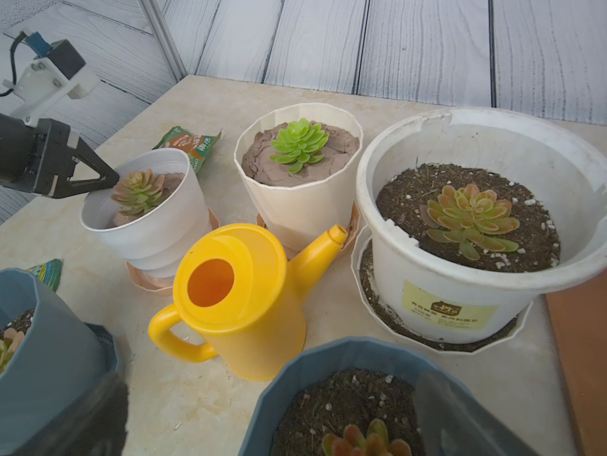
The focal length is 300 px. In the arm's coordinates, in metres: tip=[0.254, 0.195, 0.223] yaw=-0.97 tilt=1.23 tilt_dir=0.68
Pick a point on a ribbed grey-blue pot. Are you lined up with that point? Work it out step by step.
Ribbed grey-blue pot: at (339, 344)
Spot straight below the gripper: (318, 441)
Error right in the picture ≈ 0.020 m
Error up in the picture ≈ 0.041 m
Picture right, in the arm's axes = (cos(yaw), sin(yaw)) = (cos(-0.97), sin(-0.97)) = (0.565, -0.825)
Picture up, in the arm's axes = (-sin(yaw), cos(yaw)) = (0.825, 0.565)
Move = error right * picture right + error up * picture up = 0.020 * (0.565, -0.825) + 0.041 * (0.825, 0.565) = (0.045, 0.007) m
Target = tip + move = (0.254, 0.195) + (0.045, 0.007) = (0.299, 0.202) m
Distance to move = sqrt(0.045^2 + 0.007^2) = 0.046 m
Lined up (within 0.02 m)? 0.046 >= 0.02, so no
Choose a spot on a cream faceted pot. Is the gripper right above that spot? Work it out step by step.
Cream faceted pot: at (297, 206)
Spot straight below the gripper: (318, 441)
Error right in the picture ≈ -0.004 m
Error up in the picture ≈ 0.168 m
Picture right, in the arm's axes = (cos(yaw), sin(yaw)) = (cos(-0.97), sin(-0.97)) = (0.565, -0.825)
Picture up, in the arm's axes = (-sin(yaw), cos(yaw)) = (0.825, 0.565)
Move = error right * picture right + error up * picture up = -0.004 * (0.565, -0.825) + 0.168 * (0.825, 0.565) = (0.136, 0.098) m
Target = tip + move = (0.254, 0.195) + (0.136, 0.098) = (0.390, 0.293) m
Distance to move = sqrt(0.136^2 + 0.098^2) = 0.168 m
Lined up (within 0.02 m)? 0.168 >= 0.02, so no
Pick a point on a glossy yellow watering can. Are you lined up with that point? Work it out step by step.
Glossy yellow watering can: at (247, 310)
Spot straight below the gripper: (318, 441)
Error right in the picture ≈ -0.042 m
Error up in the picture ≈ 0.069 m
Picture right, in the arm's axes = (cos(yaw), sin(yaw)) = (cos(-0.97), sin(-0.97)) = (0.565, -0.825)
Picture up, in the arm's axes = (-sin(yaw), cos(yaw)) = (0.825, 0.565)
Move = error right * picture right + error up * picture up = -0.042 * (0.565, -0.825) + 0.069 * (0.825, 0.565) = (0.033, 0.074) m
Target = tip + move = (0.254, 0.195) + (0.033, 0.074) = (0.287, 0.269) m
Distance to move = sqrt(0.033^2 + 0.074^2) = 0.081 m
Lined up (within 0.02 m)? 0.081 >= 0.02, so no
